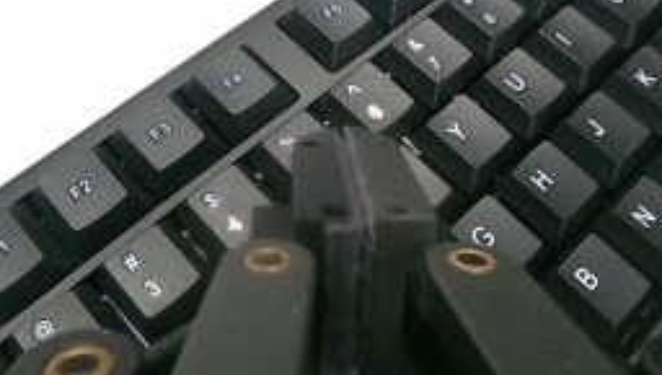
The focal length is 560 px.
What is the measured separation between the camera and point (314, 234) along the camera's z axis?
0.083 metres

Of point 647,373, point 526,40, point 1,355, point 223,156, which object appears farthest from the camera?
point 526,40

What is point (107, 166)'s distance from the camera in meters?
0.107

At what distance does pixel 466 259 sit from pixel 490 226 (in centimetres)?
3.1

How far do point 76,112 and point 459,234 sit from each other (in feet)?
0.313

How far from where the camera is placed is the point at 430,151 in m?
0.118

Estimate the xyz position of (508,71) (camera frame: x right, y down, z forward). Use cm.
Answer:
(3.8, -2.5, 12.6)

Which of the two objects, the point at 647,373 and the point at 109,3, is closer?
the point at 647,373

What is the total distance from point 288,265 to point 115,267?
39mm

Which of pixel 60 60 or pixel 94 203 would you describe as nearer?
pixel 94 203

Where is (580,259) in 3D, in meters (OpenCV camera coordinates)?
(0.047, 0.014, 0.108)

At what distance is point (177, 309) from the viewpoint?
0.318 ft

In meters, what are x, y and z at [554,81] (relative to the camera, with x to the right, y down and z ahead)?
(0.048, -0.023, 0.125)

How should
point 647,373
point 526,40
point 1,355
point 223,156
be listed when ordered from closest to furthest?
point 647,373, point 1,355, point 223,156, point 526,40

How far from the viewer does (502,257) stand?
8.0cm

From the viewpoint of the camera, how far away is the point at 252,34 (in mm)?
128

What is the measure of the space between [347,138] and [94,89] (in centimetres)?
7.4

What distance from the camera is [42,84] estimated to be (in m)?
0.139

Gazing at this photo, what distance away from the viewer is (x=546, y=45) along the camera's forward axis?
0.429ft

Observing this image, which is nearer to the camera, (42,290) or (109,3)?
(42,290)

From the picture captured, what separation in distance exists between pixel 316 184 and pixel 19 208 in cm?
5.9

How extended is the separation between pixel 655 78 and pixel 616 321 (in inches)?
2.27

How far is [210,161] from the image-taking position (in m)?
0.114
